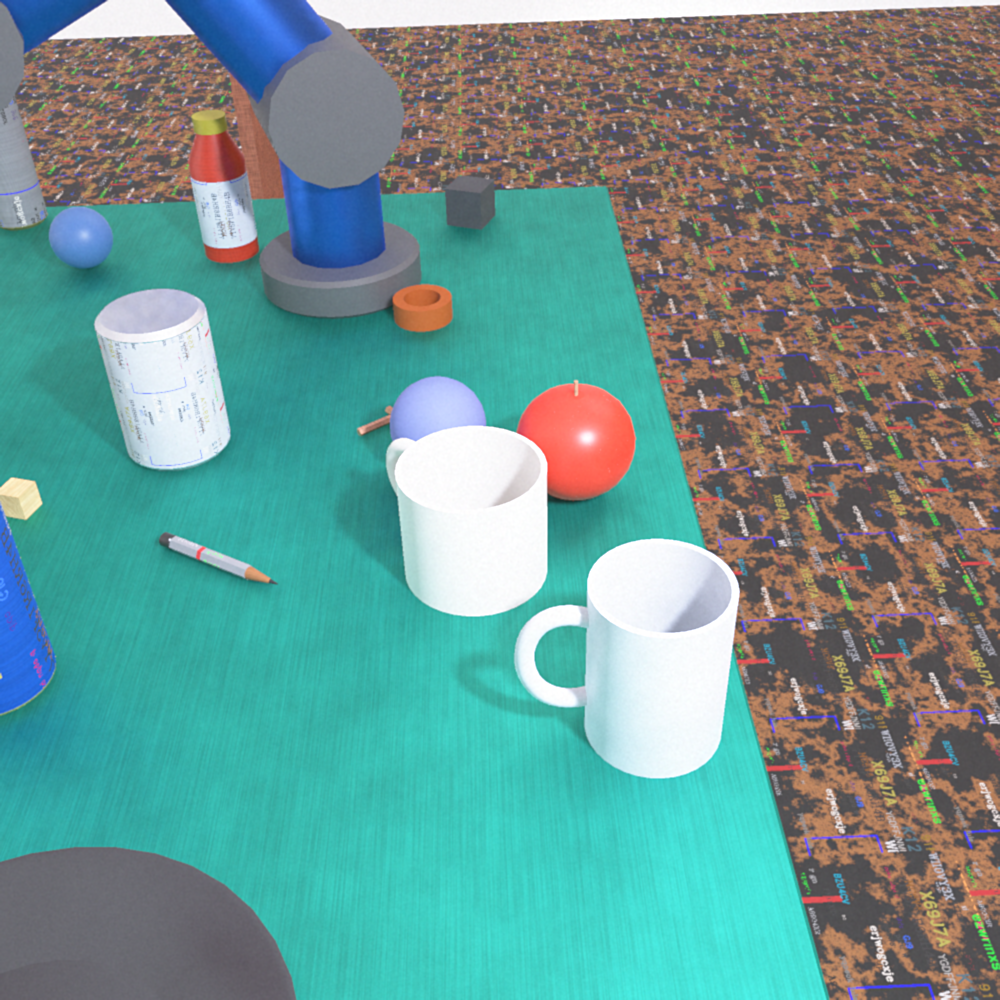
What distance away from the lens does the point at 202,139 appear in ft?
3.427

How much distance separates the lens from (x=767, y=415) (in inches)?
96.00

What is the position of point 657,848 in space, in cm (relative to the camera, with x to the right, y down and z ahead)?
(7.6, 16.8, 55.7)

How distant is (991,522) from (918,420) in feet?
1.148

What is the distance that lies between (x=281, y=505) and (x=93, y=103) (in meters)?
4.005

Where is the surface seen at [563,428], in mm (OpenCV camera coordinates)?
(41, -46, 737)

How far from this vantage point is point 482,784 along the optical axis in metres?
0.591

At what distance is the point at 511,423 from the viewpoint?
863 mm

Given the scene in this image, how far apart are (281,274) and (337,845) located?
57.7cm

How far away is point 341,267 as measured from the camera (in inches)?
39.55

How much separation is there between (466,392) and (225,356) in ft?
0.886

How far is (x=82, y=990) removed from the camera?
50.1cm

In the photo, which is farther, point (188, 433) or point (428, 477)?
point (188, 433)

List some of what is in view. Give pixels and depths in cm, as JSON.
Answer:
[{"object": "mug", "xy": [642, 673], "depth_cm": 54.9}, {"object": "cube", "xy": [470, 202], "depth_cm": 113.6}]

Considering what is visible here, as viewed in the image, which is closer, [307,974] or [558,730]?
[307,974]

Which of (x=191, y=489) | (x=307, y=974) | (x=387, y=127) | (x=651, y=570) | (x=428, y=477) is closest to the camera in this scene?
(x=307, y=974)

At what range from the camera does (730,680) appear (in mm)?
645

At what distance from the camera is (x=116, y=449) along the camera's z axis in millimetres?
849
